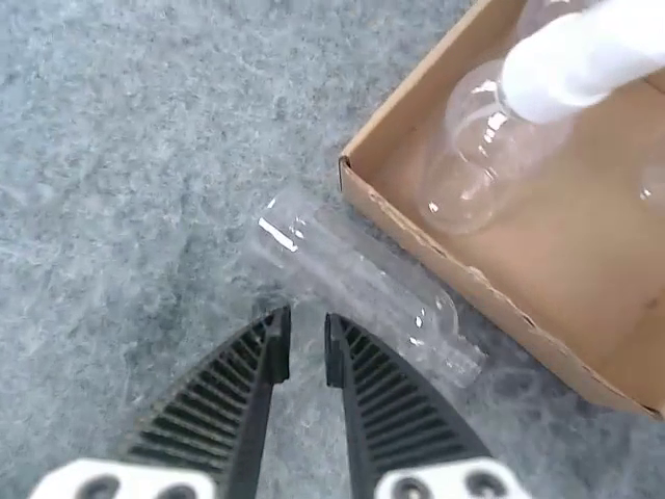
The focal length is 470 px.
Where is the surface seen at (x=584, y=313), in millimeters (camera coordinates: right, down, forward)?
(123, 32, 238)

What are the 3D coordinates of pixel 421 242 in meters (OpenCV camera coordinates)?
(0.033, -0.003, 0.197)

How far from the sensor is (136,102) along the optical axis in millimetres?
259

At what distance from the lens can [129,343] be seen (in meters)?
0.23

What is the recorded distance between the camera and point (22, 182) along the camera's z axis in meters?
0.25

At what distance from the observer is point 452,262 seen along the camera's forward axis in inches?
7.60

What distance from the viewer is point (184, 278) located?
0.24 m

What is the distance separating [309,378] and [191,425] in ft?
0.45

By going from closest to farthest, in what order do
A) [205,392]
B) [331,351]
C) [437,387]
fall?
[205,392] → [331,351] → [437,387]

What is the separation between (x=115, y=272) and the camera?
0.24m

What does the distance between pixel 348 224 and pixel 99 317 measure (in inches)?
5.28

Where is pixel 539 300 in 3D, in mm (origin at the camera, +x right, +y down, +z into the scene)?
(100, 26, 239)

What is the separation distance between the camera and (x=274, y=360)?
11.8 cm

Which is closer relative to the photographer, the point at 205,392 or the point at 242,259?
the point at 205,392

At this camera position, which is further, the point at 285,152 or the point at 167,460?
the point at 285,152

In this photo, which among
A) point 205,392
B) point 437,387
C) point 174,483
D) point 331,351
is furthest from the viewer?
point 437,387

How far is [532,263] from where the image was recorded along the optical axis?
243mm

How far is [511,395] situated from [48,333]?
0.748 ft

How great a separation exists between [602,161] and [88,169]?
0.905ft

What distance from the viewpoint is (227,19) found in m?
0.27

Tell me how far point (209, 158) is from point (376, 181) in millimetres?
91

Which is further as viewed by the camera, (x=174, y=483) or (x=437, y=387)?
(x=437, y=387)

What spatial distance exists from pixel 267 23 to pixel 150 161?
10.2cm
